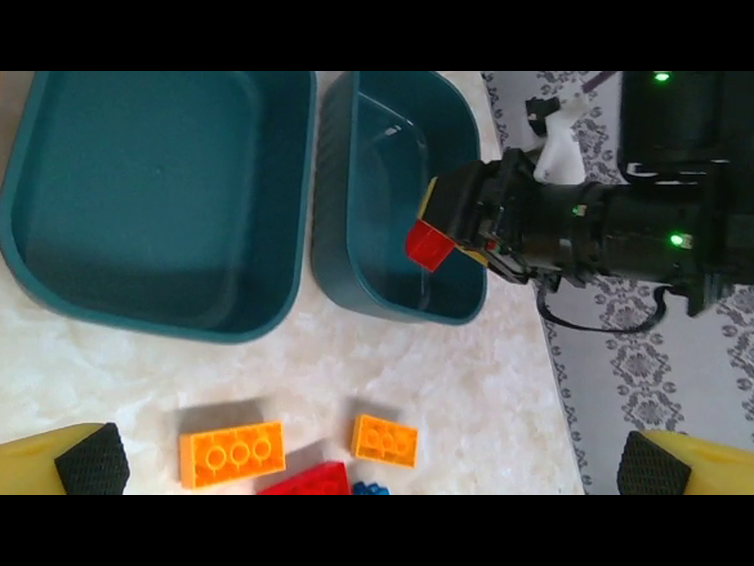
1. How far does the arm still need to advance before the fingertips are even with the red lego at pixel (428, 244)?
29.7 cm
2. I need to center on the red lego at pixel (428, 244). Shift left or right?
Right
